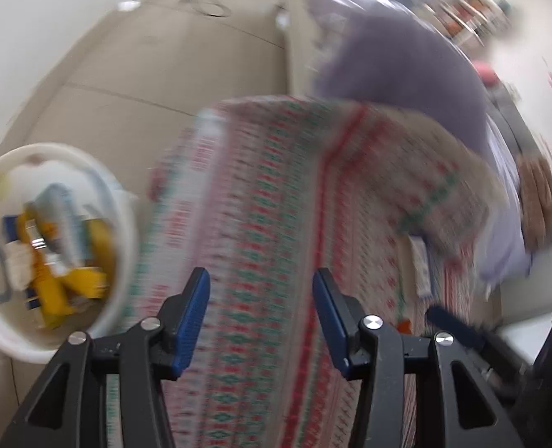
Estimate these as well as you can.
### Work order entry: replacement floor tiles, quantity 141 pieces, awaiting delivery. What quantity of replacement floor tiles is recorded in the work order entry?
The recorded quantity is 141 pieces.

### Which one is farther, camera-wise: pixel (263, 166) or pixel (418, 186)?
Pixel (418, 186)

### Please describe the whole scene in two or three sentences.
A patterned cloth in red, green and pale tones lies beneath the dark fingers of a gripper. To the left, a round white container holding yellow, white and bluish items stands on a tiled floor. A lavender-grey fabric item and other blurred objects are visible towards the upper right.

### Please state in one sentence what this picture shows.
The picture shows a black gripper above a patterned cloth with red and green bands, with a white round container of assorted items to the left.

### Need depth of the patterned tablecloth located at (280, 207) from the camera. Report lengths in millimetres.
231 millimetres

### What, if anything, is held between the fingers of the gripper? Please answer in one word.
Nothing.

### The small white packet located at (421, 269) and the point located at (408, 57): which is further from the camera?
The small white packet

### Would you say pixel (256, 255) lies more than 90 millimetres from where the camera is?
Yes

